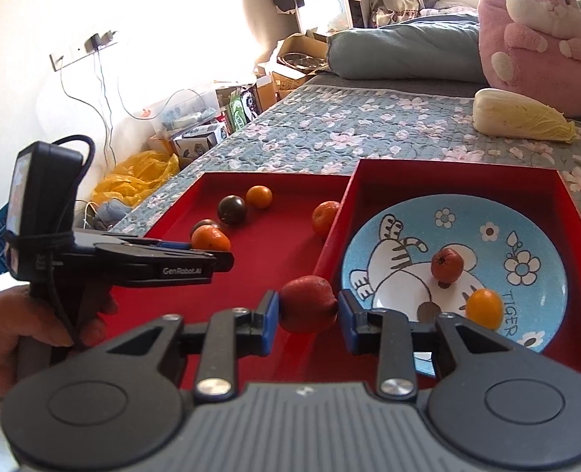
<question>The red fruit at (308, 304) — depth? I need it in cm. A rough figure will do. Number only.</question>
<answer>13</answer>
<question>What's farther from the viewpoint: the cabbage at (521, 117) or the bed at (344, 131)?</question>
<answer>bed</answer>
<question>what's the real distance the red fruit at (308, 304) to the pink plush rabbit at (542, 38)
I need it in cm. A rough figure will do. Number only.</question>
<answer>67</answer>
<question>From this vantage point, how far off is the pink plush rabbit at (542, 38)? I need it in cm. A rough figure will do. Number only.</question>
<answer>36</answer>
<question>What's the depth to pixel (120, 211)? I need it in cm. A rough figure will do. Number only.</question>
<answer>99</answer>
<question>Compared to pixel (74, 372), how much farther from the lens is pixel (115, 41)? I need it in cm. A rough figure will do. Number only.</question>
<answer>99</answer>
